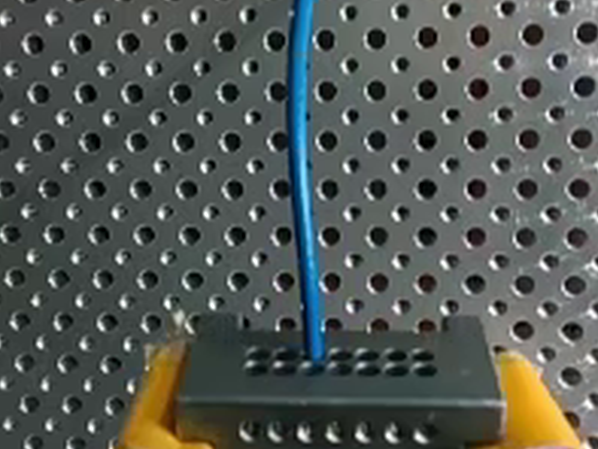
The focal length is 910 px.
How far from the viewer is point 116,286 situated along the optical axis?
40.0cm

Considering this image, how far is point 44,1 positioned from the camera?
0.375 meters

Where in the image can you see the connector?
(338,380)

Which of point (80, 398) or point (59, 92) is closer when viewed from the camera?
point (59, 92)

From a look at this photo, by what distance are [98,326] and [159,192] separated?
0.069 meters

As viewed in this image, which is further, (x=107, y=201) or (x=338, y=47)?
(x=107, y=201)

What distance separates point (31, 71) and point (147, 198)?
70mm

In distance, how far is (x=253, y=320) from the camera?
15.55 inches

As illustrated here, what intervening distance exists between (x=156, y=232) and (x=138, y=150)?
3.5 centimetres

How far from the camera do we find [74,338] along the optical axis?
409 mm

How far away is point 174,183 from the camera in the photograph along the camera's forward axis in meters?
0.385

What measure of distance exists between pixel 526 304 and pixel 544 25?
0.112 m

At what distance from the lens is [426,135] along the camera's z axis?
0.372 meters

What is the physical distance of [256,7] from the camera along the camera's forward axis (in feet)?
1.188

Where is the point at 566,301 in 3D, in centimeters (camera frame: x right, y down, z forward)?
(11.0, 3.2, 37.1)

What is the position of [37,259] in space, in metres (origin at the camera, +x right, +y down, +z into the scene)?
(-0.115, 0.015, 0.406)

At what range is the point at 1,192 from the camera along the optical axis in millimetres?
401
